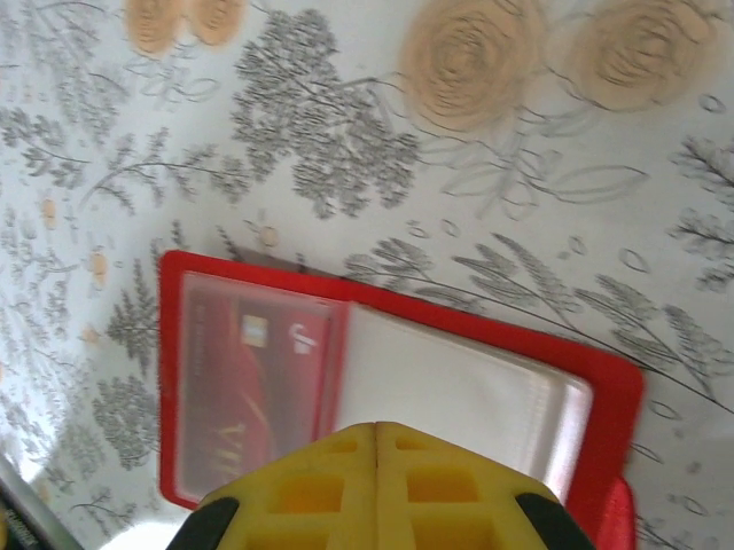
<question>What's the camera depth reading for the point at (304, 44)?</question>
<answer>15.0 centimetres</answer>
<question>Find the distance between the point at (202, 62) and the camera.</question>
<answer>17.7 centimetres</answer>
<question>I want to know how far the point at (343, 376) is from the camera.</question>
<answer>15.0 centimetres</answer>
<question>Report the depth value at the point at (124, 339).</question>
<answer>23.2 centimetres</answer>
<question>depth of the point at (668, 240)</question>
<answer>10.3 centimetres</answer>
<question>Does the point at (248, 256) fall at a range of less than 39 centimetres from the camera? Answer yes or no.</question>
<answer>yes</answer>
